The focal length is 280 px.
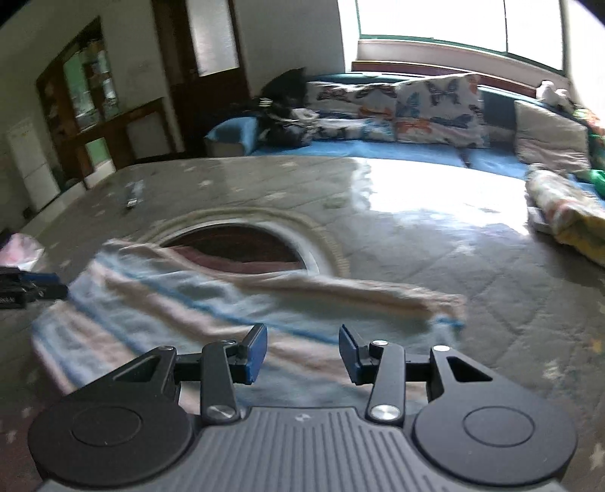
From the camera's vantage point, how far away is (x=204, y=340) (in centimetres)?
21.2

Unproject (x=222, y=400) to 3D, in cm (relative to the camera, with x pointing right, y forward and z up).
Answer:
(-2.1, 6.3, -3.5)

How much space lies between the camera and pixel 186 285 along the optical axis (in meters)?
0.26

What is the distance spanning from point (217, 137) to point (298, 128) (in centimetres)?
45.1

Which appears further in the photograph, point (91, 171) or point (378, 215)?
point (91, 171)

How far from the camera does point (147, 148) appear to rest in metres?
2.66

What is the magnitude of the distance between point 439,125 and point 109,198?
1692 mm

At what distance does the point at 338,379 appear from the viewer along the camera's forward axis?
0.563 ft

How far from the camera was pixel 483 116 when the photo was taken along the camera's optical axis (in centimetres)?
134.0

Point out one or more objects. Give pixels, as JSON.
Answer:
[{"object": "bundled patterned cloth", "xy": [567, 215]}]

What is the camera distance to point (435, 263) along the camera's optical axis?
253mm

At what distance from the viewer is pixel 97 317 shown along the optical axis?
0.789ft

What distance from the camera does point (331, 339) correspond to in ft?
0.65

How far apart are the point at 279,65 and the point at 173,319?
7.061 ft

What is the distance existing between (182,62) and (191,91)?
35.8 centimetres

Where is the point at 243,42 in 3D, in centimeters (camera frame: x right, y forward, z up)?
(-46.6, 166.4, 172.4)

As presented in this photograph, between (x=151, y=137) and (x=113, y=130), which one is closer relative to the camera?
(x=113, y=130)

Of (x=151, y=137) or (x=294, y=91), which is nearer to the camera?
(x=294, y=91)
